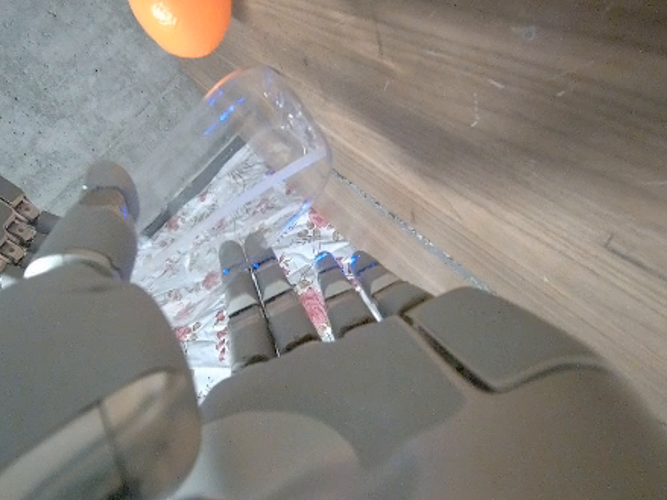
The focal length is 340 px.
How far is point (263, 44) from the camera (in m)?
0.302
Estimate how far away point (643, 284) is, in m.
0.145
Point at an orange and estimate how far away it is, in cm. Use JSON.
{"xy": [183, 9], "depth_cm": 23.9}
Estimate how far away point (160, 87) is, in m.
0.834
